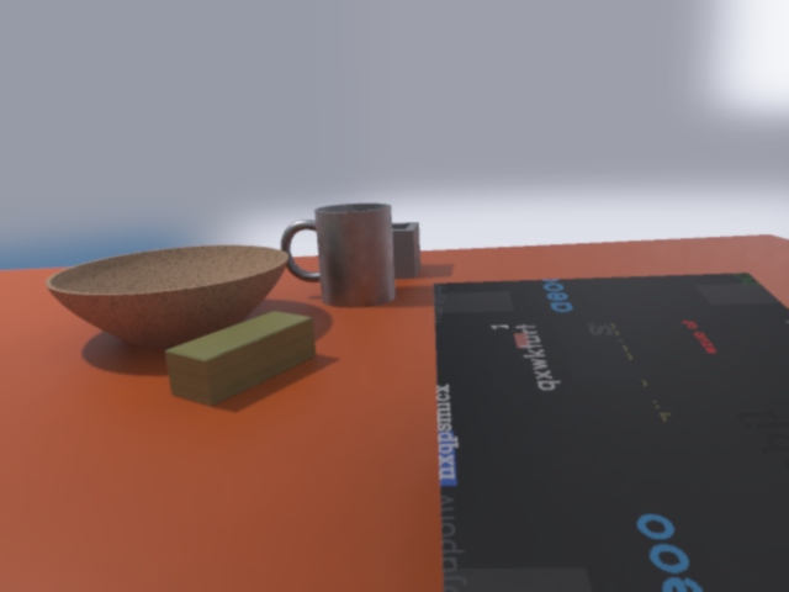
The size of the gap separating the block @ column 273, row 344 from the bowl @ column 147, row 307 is 2.5 cm.
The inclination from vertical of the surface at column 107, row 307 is 30°.
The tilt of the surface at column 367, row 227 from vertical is 0°.
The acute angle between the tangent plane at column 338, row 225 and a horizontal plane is 90°.
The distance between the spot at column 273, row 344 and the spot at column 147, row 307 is 9.3 cm.
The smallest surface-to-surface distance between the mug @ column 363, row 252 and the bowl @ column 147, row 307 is 1.8 cm.
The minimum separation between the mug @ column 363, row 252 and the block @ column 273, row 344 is 10.9 cm.
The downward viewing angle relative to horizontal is 15°.
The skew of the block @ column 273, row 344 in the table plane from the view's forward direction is 34°.
